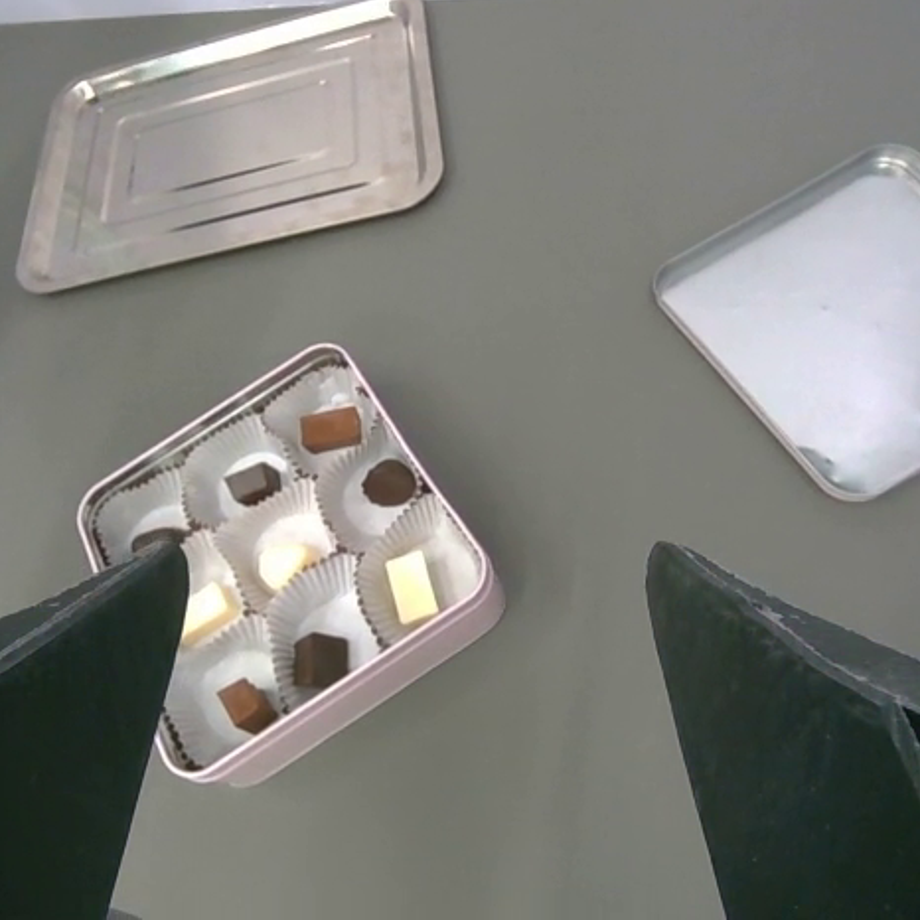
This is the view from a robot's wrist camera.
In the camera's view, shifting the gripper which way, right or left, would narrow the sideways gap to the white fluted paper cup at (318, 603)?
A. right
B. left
B
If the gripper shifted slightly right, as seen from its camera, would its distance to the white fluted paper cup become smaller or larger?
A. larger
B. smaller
A
